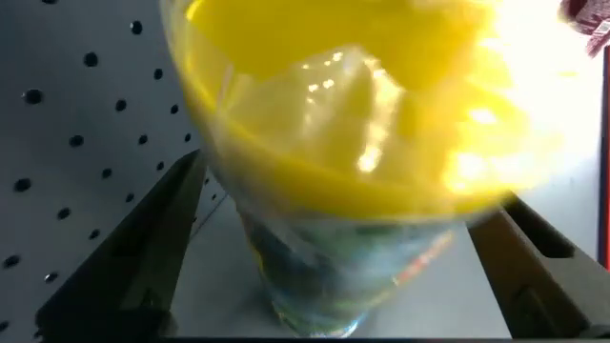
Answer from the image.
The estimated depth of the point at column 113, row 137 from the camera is 157 mm.
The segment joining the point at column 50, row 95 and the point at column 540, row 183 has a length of 354 mm.
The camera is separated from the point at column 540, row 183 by 282 mm.
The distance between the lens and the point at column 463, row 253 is 246 mm.
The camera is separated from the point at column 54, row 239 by 151 mm.
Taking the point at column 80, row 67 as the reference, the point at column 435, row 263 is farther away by 113 mm.
